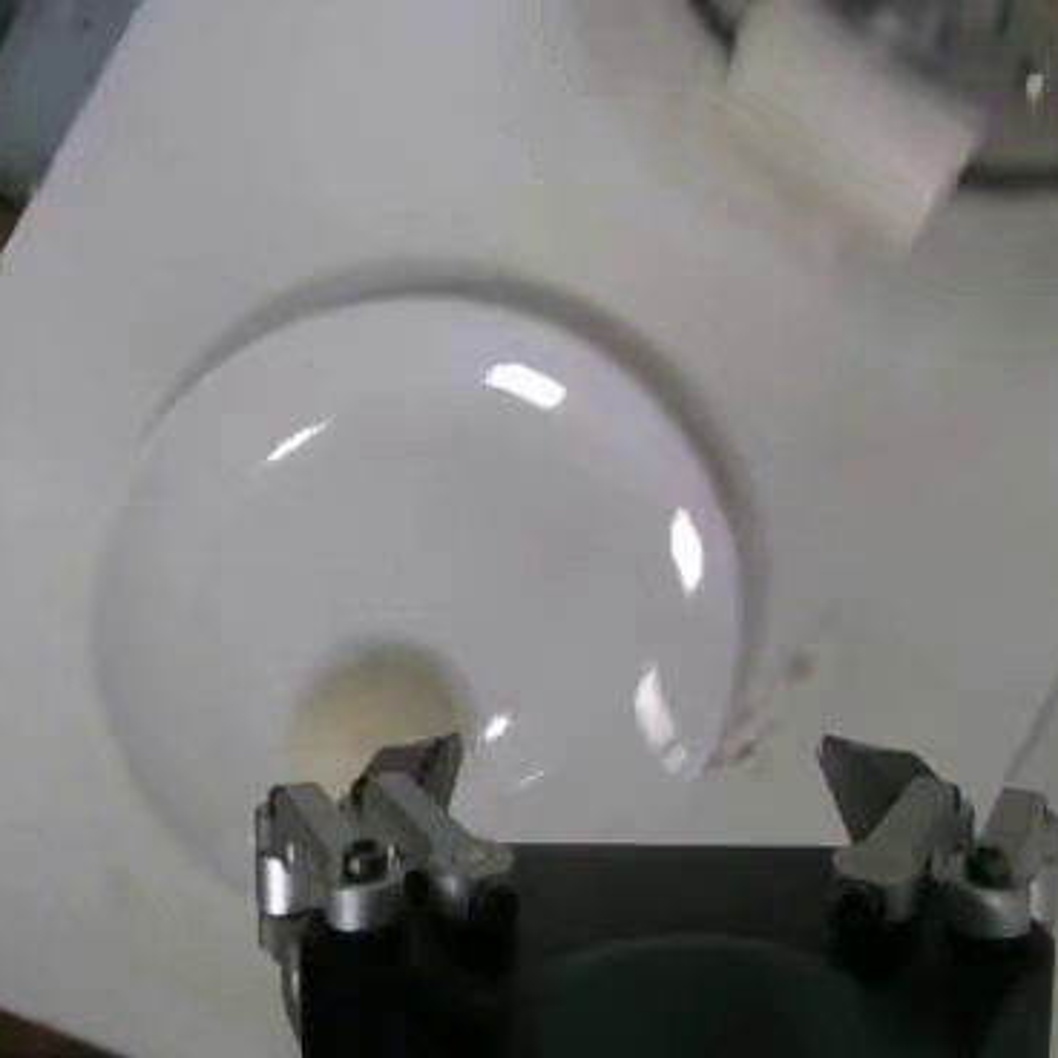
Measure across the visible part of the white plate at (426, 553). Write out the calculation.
Actual span: about 31.6 cm
Edge pixels: (94, 631), (730, 525)
Span in the image = sqrt((730 - 94)^2 + (631 - 525)^2) = 645 px
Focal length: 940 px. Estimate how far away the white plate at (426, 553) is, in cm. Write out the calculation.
Depth = focal length * actual span / span in the image = 940 * 31.6 / 645 = 46.1 cm
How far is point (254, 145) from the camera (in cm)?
45.2
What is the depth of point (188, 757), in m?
0.462
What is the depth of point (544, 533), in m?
0.488
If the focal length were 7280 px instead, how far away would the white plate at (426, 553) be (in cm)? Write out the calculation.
Depth = focal length * actual span / span in the image = 7280 * 31.6 / 645 = 356.7 cm
